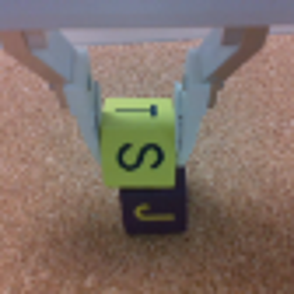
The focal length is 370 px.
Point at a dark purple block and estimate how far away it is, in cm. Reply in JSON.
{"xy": [148, 215], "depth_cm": 19.9}
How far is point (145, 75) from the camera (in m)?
0.335
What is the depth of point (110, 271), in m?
0.199
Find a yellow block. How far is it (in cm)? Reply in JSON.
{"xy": [145, 138], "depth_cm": 17.9}
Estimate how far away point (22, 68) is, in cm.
35.5
